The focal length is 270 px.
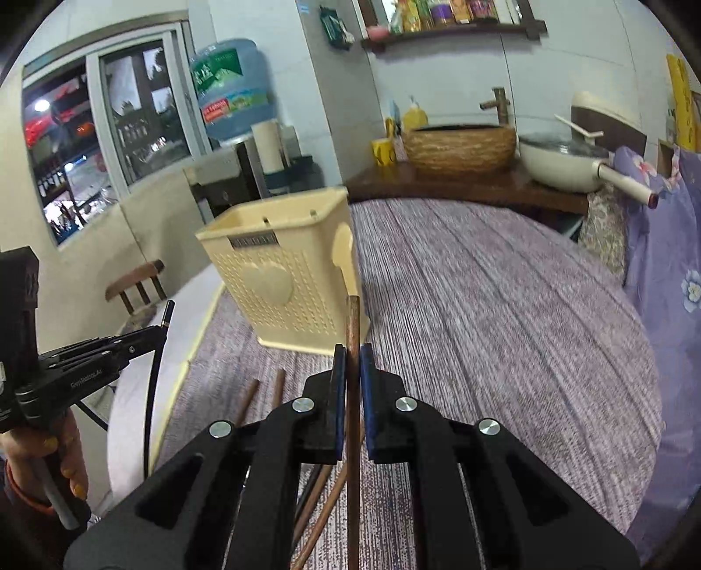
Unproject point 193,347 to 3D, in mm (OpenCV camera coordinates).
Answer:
(-226, 92, 331)

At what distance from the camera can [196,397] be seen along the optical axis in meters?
0.26

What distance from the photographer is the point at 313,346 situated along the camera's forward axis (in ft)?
0.93

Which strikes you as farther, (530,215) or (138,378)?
(530,215)

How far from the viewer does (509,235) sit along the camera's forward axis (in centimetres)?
39.5

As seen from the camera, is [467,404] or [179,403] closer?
[467,404]

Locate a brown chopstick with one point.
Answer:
[353,325]

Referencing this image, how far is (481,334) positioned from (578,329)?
0.395 ft

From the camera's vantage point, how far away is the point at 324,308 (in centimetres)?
23.6

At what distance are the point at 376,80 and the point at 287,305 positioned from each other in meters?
1.17

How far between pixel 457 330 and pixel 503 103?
36.12 inches

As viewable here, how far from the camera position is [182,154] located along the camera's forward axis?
87.5 cm

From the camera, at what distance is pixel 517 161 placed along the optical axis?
0.76 meters

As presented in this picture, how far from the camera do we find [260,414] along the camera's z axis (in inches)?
9.11

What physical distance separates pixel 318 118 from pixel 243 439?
963 millimetres

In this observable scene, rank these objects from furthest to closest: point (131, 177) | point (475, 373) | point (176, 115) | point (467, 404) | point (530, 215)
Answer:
1. point (176, 115)
2. point (131, 177)
3. point (530, 215)
4. point (475, 373)
5. point (467, 404)

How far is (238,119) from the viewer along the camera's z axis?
73.6cm

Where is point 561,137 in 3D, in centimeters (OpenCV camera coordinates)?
(60.9, -42.0, 51.2)
